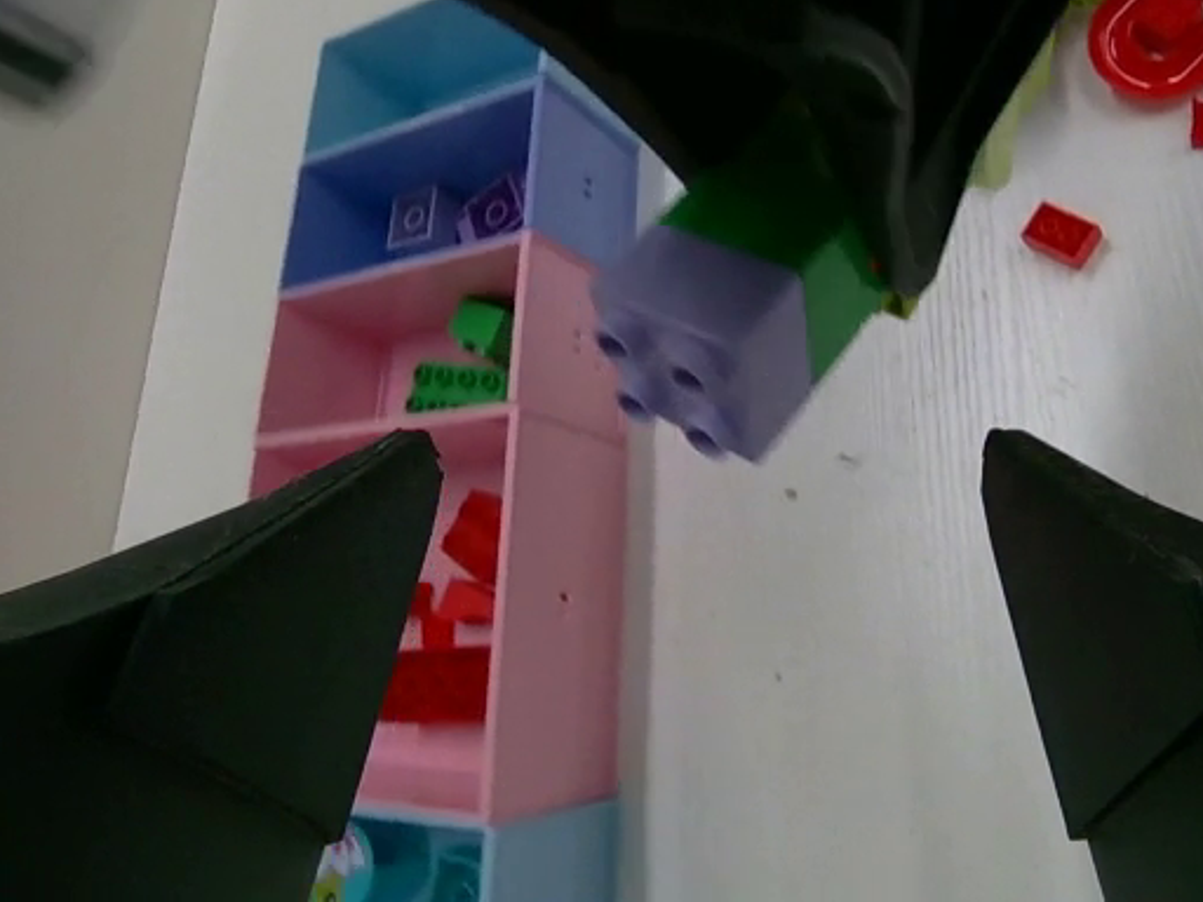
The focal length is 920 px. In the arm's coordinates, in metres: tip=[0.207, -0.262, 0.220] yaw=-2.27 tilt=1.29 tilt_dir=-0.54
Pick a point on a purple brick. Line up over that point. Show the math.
Purple brick: pixel (701, 332)
Where the gripper would land: (722, 459)
Gap right in the image ≈ 0.008 m (measured in the arm's xy plane; from this camera angle, the point appears left of the landing spot)
Gap up in the image ≈ 0.016 m
Image right, in the arm's axes = (cos(yaw), sin(yaw)) = (cos(-2.27), sin(-2.27)) = (-0.644, -0.765)
Image up, in the arm's axes = (-sin(yaw), cos(yaw)) = (0.765, -0.644)
Move = gap right × image right + gap up × image up = 0.008 × (-0.644, -0.765) + 0.016 × (0.765, -0.644) = (0.007, -0.016) m
Goal = tip + move = (0.207, -0.262) + (0.007, -0.016) = (0.214, -0.278) m
Distance to move = √(0.007² + (-0.016)²) = 0.017 m
Lined up before the move (within 0.02 m)? 0.017 < 0.02, so yes
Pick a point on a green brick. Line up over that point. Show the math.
Green brick: pixel (482, 325)
Where the gripper would land: (722, 459)
Gap right in the image ≈ -0.226 m
Gap up in the image ≈ 0.127 m
Image right, in the arm's axes = (cos(yaw), sin(yaw)) = (cos(-2.27), sin(-2.27)) = (-0.644, -0.765)
Image up, in the arm's axes = (-sin(yaw), cos(yaw)) = (0.765, -0.644)
Move = gap right × image right + gap up × image up = -0.226 × (-0.644, -0.765) + 0.127 × (0.765, -0.644) = (0.243, 0.091) m
Goal = tip + move = (0.207, -0.262) + (0.243, 0.091) = (0.450, -0.171) m
Distance to move = √(0.243² + 0.091²) = 0.259 m
Lined up before the move (within 0.02 m)? 0.259 ≥ 0.02, so no
